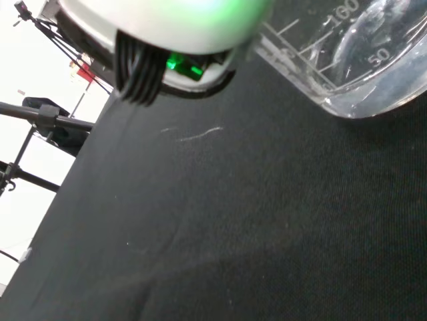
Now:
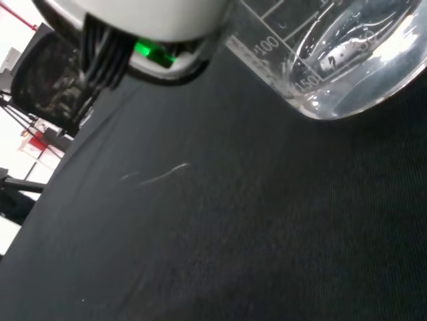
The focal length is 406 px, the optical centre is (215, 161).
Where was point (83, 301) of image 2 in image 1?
[127, 244]
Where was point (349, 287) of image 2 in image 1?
[344, 275]
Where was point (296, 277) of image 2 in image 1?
[302, 258]
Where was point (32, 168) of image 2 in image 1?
[81, 99]
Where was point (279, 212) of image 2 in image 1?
[295, 194]
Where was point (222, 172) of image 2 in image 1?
[251, 142]
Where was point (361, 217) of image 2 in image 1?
[364, 212]
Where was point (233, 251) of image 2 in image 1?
[254, 222]
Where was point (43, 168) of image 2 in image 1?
[92, 98]
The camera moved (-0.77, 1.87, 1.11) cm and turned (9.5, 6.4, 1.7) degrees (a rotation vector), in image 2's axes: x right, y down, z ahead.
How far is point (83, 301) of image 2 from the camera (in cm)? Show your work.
Same point in image 1: (127, 244)
Lens distortion: small
Corrected for the turn = (127, 244) rotated by (-9.5, -6.4, -1.7) degrees = (76, 325)
Parallax in y = 325 − 301 = 24 px
Pixels from centre = 325 − 161 = 164 px
Depth = (focal length × move down − pixels from centre × move ahead) / parallax = (406 × 1.87 − 164 × 1.11) / 24 = (759.22 − 182.04) / 24 = 577.18 / 24 = 24.0 cm
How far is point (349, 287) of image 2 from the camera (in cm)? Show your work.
Same point in image 1: (344, 275)
Lens distortion: small
Corrected for the turn = (344, 275) rotated by (-9.5, -6.4, -1.7) degrees = (306, 344)
Parallax in y = 344 − 287 = 57 px
Pixels from centre = 344 − 161 = 183 px
Depth = (focal length × move down − pixels from centre × move ahead) / parallax = (406 × 1.87 − 183 × 1.11) / 57 = (759.22 − 203.13) / 57 = 556.09 / 57 = 9.8 cm
